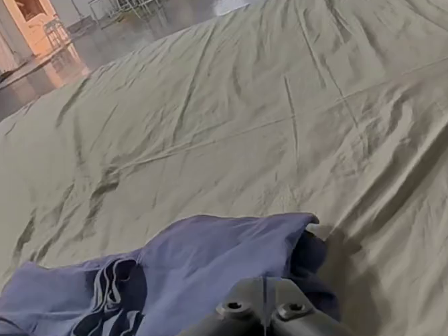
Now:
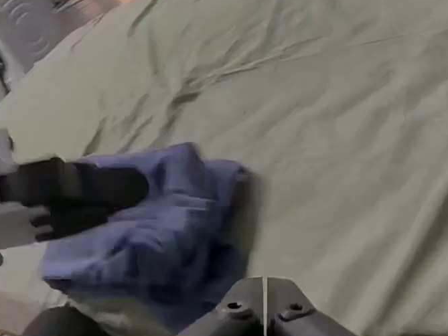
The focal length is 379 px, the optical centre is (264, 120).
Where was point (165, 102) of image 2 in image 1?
[89, 192]
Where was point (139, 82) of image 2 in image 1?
[67, 172]
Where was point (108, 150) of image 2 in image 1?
[39, 241]
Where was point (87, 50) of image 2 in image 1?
[19, 139]
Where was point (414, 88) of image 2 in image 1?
[301, 165]
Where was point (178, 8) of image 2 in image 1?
[102, 96]
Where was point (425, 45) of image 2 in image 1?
[314, 123]
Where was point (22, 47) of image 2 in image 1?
out of view
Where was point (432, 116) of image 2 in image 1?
[316, 189]
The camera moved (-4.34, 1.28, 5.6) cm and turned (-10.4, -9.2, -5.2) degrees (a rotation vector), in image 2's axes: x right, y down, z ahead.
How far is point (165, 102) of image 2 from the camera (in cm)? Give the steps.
Same point in image 1: (89, 192)
Lens distortion: too large to triangulate
Depth by eye: about 56.3 cm
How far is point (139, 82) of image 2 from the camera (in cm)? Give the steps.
Same point in image 1: (67, 172)
Lens distortion: too large to triangulate
Depth by eye: about 66.8 cm
